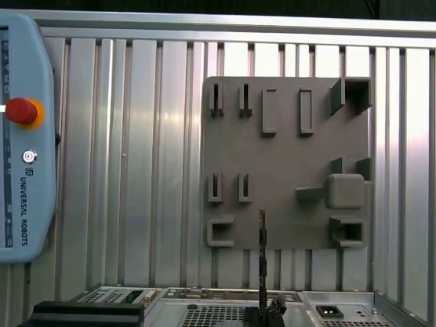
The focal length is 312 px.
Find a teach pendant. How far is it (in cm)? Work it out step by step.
Pixel: (15, 140)
Edge pixels: (24, 15), (24, 262)
Apparent size = 262 − 15 = 247 px
True size ≈ 28.9 cm
Distance = focal length × true size / apparent size = 312 × 28.9 / 247 = 36.5 cm
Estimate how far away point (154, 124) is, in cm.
39.5
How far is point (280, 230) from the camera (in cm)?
38.9
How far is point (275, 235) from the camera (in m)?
0.389
